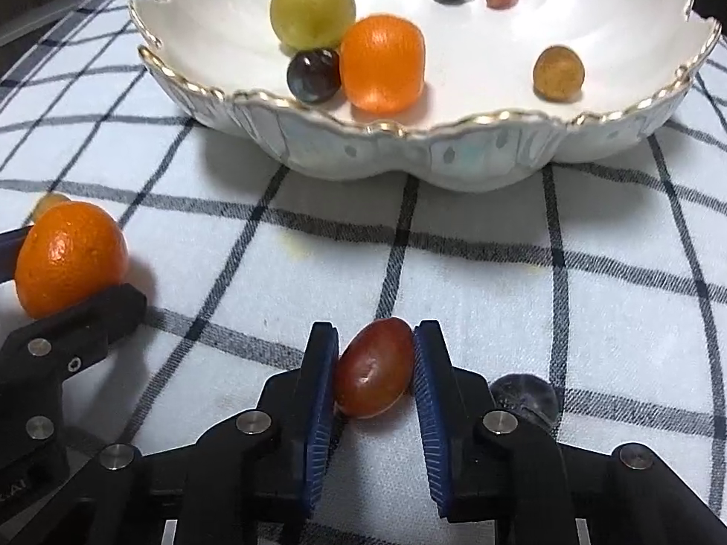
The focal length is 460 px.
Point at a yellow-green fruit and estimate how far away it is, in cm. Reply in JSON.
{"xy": [312, 9], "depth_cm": 22.3}
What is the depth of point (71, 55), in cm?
28.8
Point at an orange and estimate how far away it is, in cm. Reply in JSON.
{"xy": [76, 251], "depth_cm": 12.5}
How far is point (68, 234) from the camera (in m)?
0.13
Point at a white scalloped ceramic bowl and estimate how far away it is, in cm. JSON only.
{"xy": [477, 133], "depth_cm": 11.1}
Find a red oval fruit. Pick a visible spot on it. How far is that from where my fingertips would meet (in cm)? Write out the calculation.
Where the fingertips would meet: pixel (378, 337), depth ≈ 12.9 cm
Red oval fruit: pixel (373, 372), depth ≈ 11.2 cm
Forward = object depth - fingertip depth = 11.2 - 12.9 = -1.7 cm
Right of the fingertips ≈ -0.1 cm
Down from the fingertips ≈ 0.4 cm
Total distance = √(forward² + right² + down²) = √((-1.7)² + (-0.1)² + 0.4²) = 1.7 cm
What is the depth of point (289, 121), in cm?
11.9
